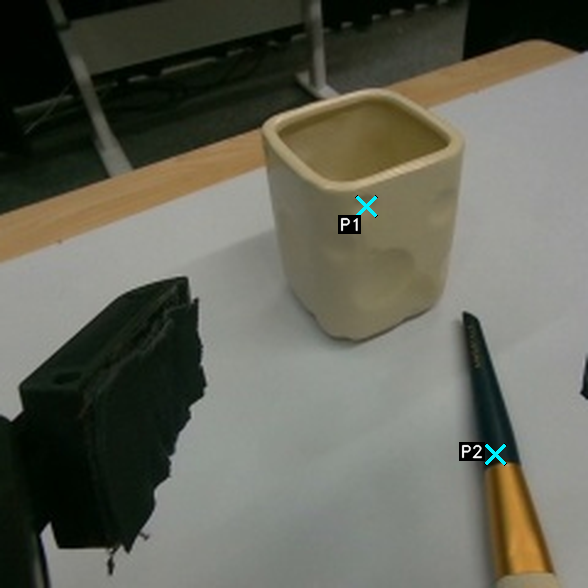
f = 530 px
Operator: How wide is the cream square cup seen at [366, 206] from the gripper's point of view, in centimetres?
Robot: About 9.4 cm.
